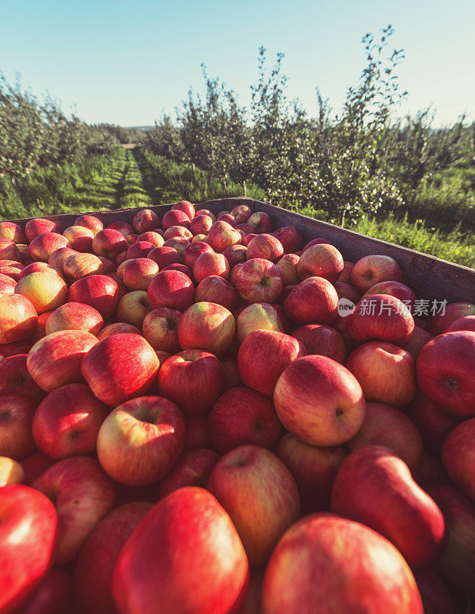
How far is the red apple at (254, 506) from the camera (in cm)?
31.2
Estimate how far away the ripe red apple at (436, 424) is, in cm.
38.2
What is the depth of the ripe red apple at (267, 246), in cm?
65.8
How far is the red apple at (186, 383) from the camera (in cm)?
40.6
